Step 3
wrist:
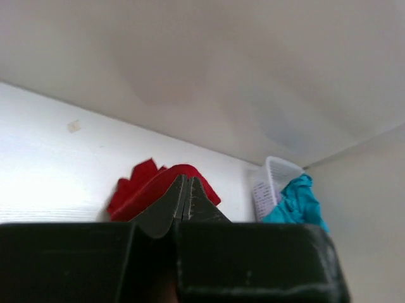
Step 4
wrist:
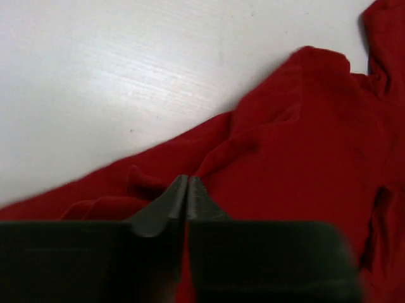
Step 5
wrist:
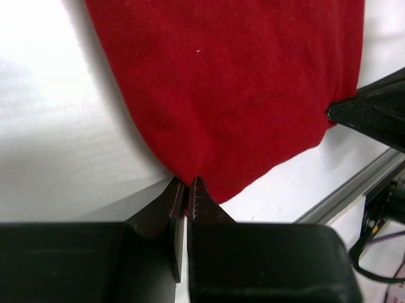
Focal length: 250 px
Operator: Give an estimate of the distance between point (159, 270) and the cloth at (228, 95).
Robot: about 4.4 inches
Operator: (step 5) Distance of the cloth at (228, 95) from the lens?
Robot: about 5.9 inches
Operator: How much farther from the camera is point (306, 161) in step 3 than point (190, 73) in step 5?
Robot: 33.0 inches
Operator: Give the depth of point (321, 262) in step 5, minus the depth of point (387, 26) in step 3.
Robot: -16.3 inches
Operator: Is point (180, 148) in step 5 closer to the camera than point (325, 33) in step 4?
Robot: yes
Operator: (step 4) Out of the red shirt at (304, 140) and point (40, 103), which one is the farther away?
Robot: the red shirt at (304, 140)
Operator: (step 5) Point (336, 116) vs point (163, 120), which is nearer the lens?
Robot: point (163, 120)
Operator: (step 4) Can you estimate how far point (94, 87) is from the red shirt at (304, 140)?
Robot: about 8.6 inches
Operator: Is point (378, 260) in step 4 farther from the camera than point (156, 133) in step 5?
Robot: yes
